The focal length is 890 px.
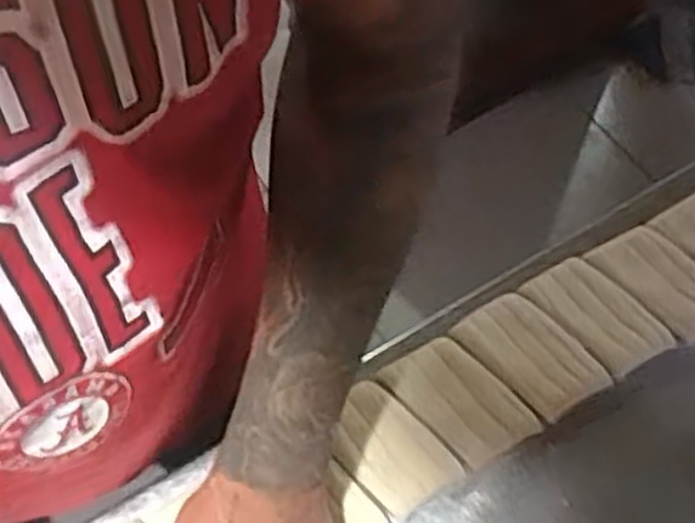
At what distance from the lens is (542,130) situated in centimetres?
169.4

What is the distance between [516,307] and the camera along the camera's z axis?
1.960ft

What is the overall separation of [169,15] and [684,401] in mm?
434

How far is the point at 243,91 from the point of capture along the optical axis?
35.9cm

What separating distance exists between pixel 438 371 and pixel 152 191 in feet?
0.918

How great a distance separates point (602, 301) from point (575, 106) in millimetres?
1160

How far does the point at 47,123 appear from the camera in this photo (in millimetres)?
298

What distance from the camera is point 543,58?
5.613 ft

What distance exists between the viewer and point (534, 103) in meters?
1.712

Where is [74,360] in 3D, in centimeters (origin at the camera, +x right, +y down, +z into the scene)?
(-10.8, 3.9, 35.4)

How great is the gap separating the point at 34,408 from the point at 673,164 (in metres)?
1.429

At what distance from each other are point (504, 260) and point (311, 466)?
3.934ft

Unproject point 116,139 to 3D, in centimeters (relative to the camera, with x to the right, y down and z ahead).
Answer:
(-8.0, -4.2, 30.9)

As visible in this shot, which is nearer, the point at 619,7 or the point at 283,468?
the point at 283,468

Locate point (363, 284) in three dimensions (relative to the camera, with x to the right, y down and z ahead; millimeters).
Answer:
(8, 11, 439)

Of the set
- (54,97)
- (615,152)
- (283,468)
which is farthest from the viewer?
(615,152)

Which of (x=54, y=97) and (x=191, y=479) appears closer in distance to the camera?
(x=54, y=97)

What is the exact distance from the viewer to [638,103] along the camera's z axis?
1654 millimetres

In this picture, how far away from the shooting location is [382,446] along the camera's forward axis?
54.9cm

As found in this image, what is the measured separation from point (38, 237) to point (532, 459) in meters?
0.350

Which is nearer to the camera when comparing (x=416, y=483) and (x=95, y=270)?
(x=95, y=270)

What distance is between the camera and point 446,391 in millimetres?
568

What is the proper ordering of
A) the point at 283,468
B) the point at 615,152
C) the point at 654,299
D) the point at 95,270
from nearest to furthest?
the point at 95,270 → the point at 283,468 → the point at 654,299 → the point at 615,152
